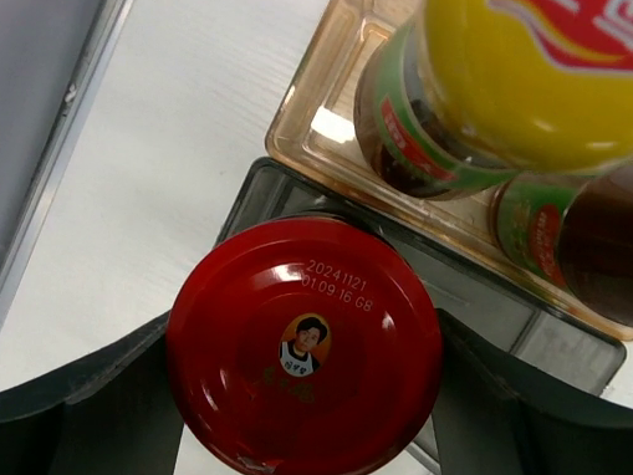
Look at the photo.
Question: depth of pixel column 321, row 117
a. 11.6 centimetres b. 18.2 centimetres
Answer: b.

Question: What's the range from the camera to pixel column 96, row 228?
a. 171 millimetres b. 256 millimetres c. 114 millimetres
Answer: b.

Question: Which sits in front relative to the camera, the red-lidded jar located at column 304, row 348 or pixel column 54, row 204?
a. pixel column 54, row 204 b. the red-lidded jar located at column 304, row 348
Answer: b.

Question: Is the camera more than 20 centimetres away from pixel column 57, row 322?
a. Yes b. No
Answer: a.

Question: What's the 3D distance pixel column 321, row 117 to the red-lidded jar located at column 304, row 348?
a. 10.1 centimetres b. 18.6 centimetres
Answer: a.

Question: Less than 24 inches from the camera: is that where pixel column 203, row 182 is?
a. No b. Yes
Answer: b.

